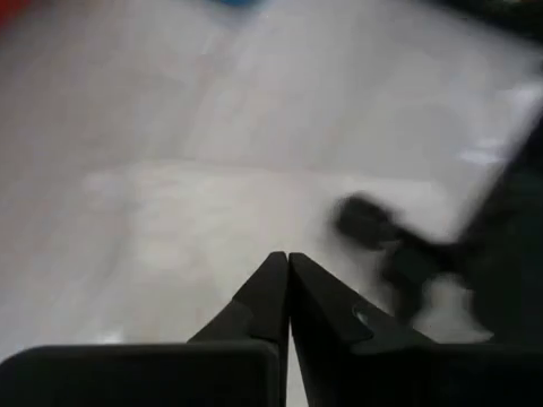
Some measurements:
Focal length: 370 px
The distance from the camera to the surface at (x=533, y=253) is 6.8 in.
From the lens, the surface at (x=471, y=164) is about 14.6 in away.
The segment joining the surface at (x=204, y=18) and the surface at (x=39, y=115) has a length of 7.7 in.
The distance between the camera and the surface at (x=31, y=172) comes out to 10.2 in.
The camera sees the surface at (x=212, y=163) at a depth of 11.7 in.
